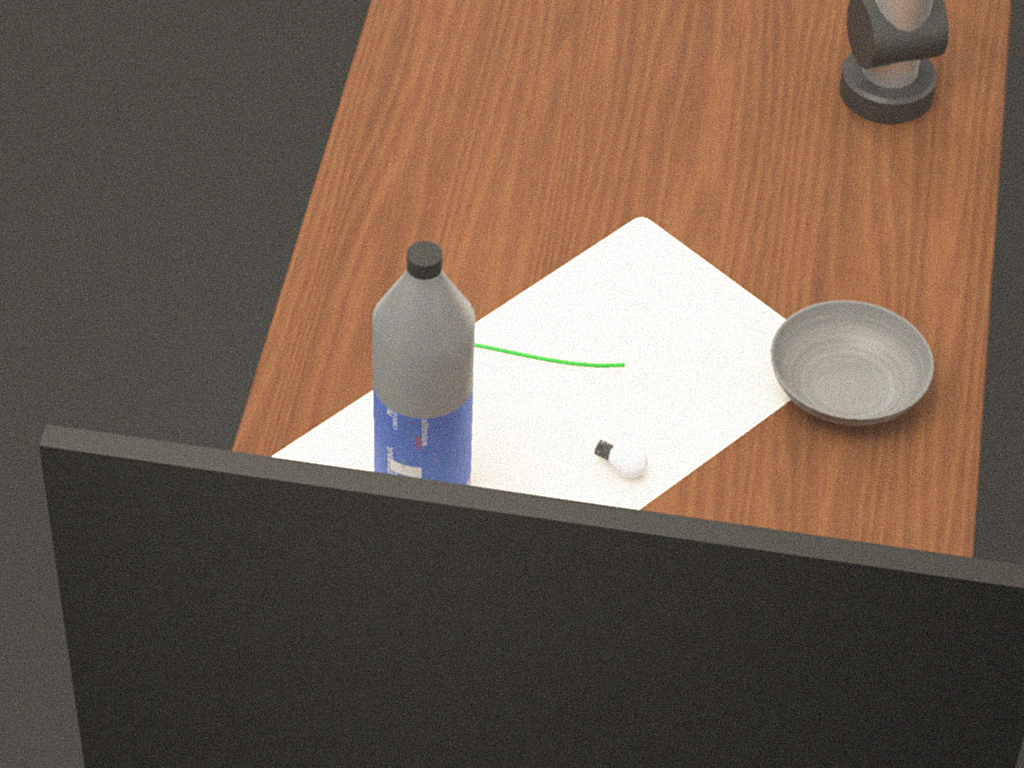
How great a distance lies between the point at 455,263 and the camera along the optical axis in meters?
2.79

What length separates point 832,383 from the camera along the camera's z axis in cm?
269.1

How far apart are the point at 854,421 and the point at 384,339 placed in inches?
19.03

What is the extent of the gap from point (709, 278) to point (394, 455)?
1.487ft

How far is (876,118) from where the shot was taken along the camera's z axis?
2.94 m

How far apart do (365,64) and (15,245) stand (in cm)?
85.2

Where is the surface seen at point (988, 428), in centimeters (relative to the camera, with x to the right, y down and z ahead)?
(58.8, 5.5, 350.3)

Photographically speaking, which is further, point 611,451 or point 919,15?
point 919,15

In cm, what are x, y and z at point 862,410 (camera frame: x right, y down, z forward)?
(33.0, 2.5, 266.9)

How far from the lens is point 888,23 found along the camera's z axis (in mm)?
2870

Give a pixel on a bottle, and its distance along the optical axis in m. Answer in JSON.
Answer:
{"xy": [423, 373], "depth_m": 2.401}

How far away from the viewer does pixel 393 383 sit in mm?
2422

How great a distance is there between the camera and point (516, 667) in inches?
80.80

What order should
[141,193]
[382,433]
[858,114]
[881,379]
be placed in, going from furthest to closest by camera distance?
[141,193]
[858,114]
[881,379]
[382,433]

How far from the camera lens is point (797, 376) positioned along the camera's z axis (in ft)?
8.83

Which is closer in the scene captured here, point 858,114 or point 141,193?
point 858,114

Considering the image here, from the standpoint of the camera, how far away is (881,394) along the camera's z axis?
105.65 inches

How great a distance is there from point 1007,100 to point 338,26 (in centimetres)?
93.7
